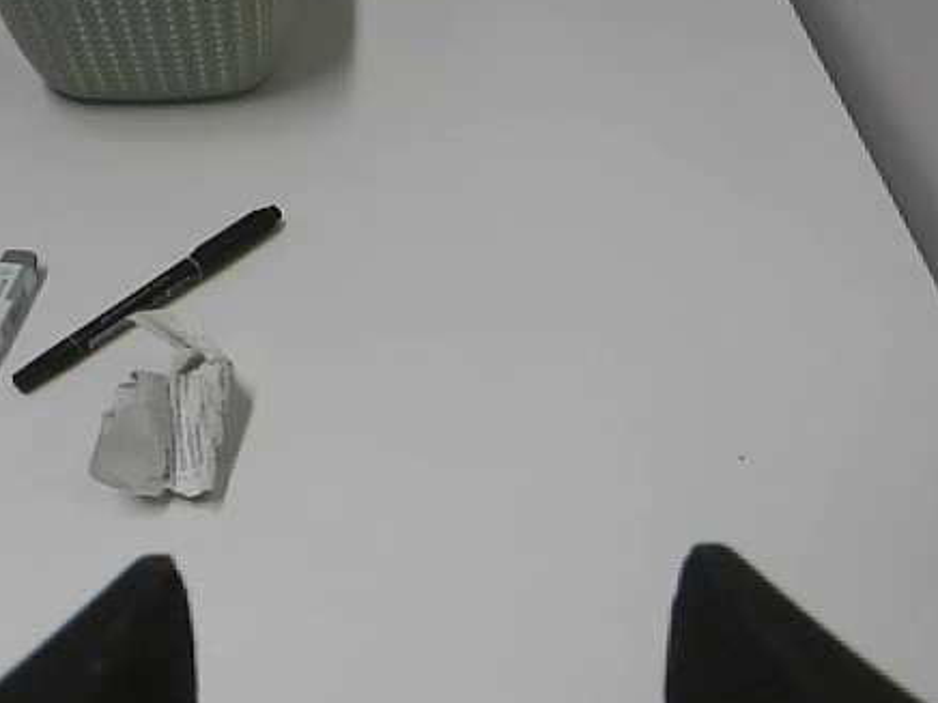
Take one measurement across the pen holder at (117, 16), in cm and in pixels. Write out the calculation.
Real size ≈ 12.9 cm
Edge pixels: (3, 18), (287, 18)
Size in the image = 287 - 3 = 284 px
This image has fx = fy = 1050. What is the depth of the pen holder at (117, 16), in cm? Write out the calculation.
Depth = focal length × real size / size in the image = 1050 × 12.9 / 284 = 47.7 cm
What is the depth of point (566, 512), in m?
0.390
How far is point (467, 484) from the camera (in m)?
0.396
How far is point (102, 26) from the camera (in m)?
0.483
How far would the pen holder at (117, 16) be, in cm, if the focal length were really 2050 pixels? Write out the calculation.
Depth = focal length × real size / size in the image = 2050 × 12.9 / 284 = 93.1 cm
